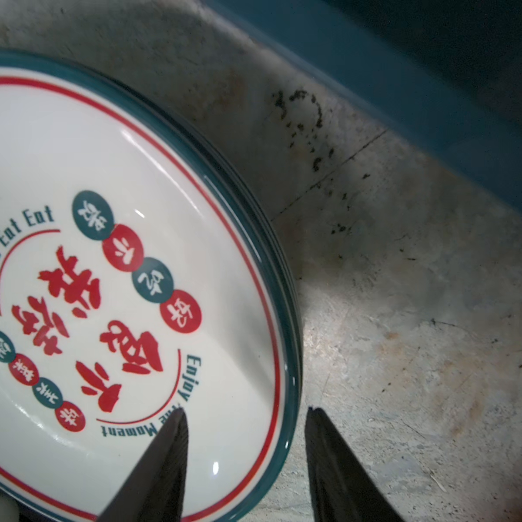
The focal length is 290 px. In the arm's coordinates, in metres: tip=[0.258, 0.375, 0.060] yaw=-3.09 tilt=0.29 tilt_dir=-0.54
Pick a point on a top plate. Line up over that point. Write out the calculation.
Top plate: pixel (64, 252)
Going straight down, the gripper lands at: (253, 386)
Gap right in the picture ≈ -0.083 m
Gap up in the picture ≈ 0.041 m
Picture right, in the arm's axes = (cos(yaw), sin(yaw)) = (cos(-3.09), sin(-3.09)) = (-0.999, -0.052)
Picture up, in the arm's axes = (-sin(yaw), cos(yaw)) = (0.052, -0.999)
Move = gap right * picture right + gap up * picture up = -0.083 * (-0.999, -0.052) + 0.041 * (0.052, -0.999) = (0.085, -0.037) m
New position = tip + move = (0.258, 0.375) + (0.085, -0.037) = (0.343, 0.338) m
Distance to move = sqrt(0.085^2 + (-0.037)^2) = 0.093 m
Lined up before moving (within 0.02 m)? 0.093 >= 0.02, so no
